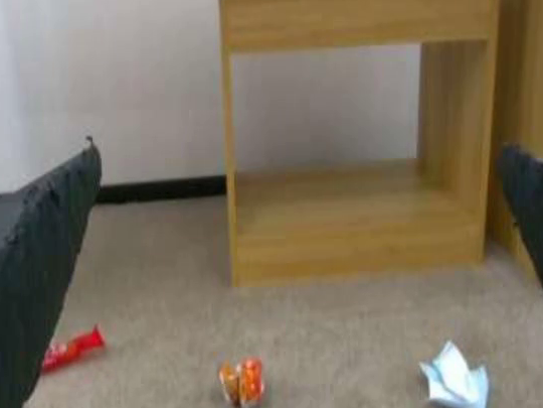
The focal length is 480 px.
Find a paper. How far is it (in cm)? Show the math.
Pixel: (461, 389)
Edge pixels: (446, 406), (462, 356)
Size in pixels = sqrt((462 - 446)^2 + (406 - 356)^2) = 52 px
Real size ≈ 8.0 cm
Depth = focal length * real size / size in pixels = 480 * 8.0 / 52 = 73.8 cm
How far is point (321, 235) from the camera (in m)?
1.082
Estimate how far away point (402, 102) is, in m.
1.526
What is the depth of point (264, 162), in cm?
153.9
